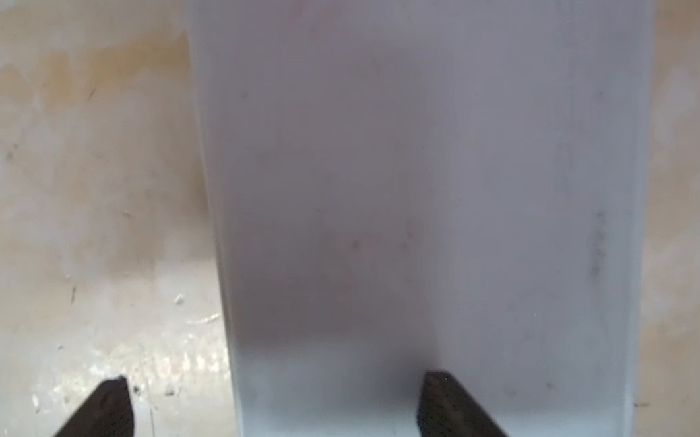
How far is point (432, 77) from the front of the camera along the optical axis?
86 millimetres

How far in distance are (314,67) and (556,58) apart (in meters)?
0.045

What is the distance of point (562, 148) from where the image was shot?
0.308 ft

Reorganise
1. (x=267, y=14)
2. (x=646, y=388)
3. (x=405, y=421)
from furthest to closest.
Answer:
1. (x=646, y=388)
2. (x=405, y=421)
3. (x=267, y=14)

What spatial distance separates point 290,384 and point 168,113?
0.217 feet

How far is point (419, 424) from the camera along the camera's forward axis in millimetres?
105

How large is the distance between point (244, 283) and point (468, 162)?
0.049m

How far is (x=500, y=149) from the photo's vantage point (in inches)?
3.62

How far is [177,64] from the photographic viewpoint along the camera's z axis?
0.104m

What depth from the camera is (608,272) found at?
0.337 ft

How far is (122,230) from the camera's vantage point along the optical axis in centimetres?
11.3

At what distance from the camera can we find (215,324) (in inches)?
4.92

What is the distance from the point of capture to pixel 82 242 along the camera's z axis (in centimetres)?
11.2

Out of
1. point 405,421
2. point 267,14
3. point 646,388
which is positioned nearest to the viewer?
point 267,14

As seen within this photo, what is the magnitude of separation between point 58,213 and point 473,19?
0.107m

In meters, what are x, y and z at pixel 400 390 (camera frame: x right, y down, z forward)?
(0.010, 0.033, 0.103)

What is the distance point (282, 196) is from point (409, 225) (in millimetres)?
26

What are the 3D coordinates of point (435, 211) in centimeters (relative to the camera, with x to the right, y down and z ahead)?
(1.6, -0.2, 9.3)

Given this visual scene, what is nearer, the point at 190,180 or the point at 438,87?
the point at 438,87

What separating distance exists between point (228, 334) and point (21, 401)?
3.08 inches

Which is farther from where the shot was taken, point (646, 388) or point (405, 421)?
point (646, 388)

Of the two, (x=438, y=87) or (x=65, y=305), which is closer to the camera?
(x=438, y=87)

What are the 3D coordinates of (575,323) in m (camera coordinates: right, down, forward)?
(0.044, 0.019, 0.105)
